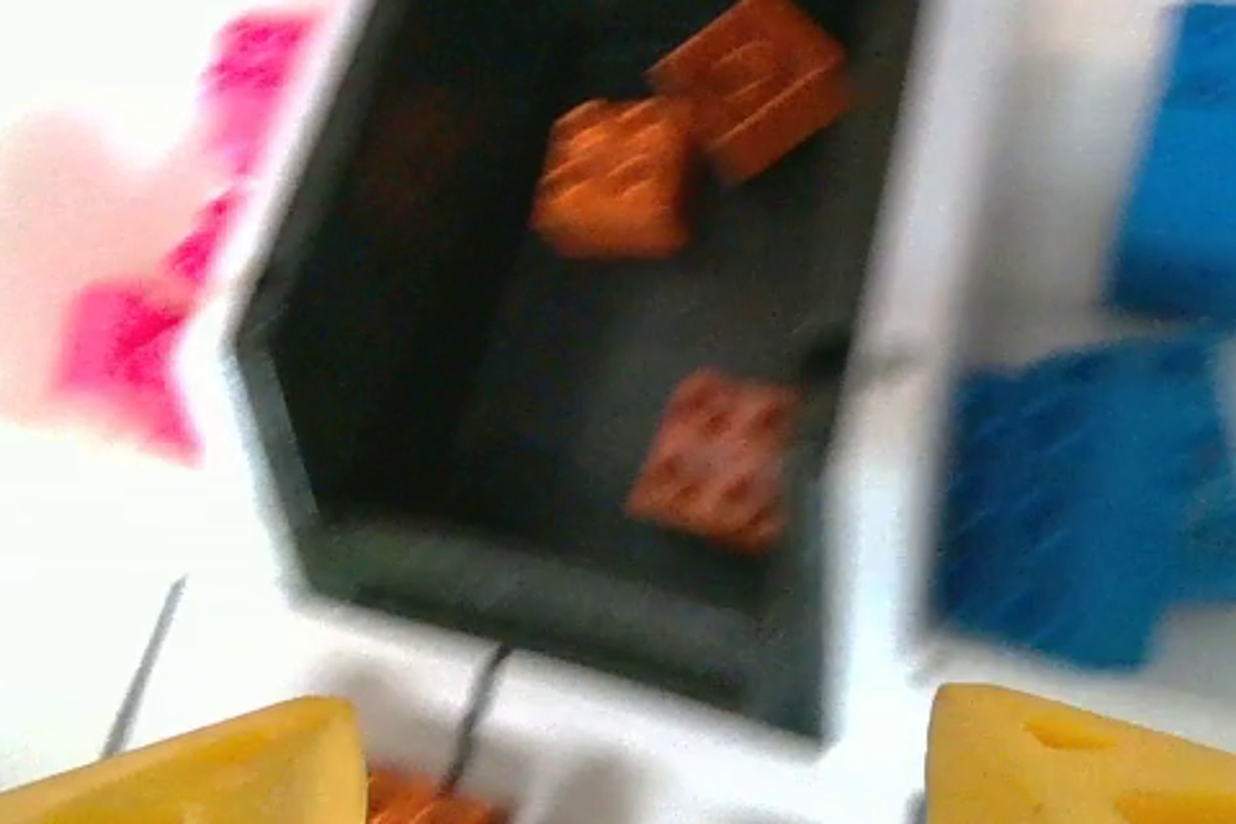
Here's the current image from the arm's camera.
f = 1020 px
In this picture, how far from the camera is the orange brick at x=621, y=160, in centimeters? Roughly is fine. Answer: about 25 centimetres
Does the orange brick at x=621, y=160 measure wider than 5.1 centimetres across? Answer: no
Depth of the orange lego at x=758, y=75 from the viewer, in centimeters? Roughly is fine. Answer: about 24 centimetres
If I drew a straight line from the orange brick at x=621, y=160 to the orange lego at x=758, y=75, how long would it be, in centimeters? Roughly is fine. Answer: about 4 centimetres
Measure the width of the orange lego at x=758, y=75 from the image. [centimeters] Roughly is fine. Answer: about 4 centimetres
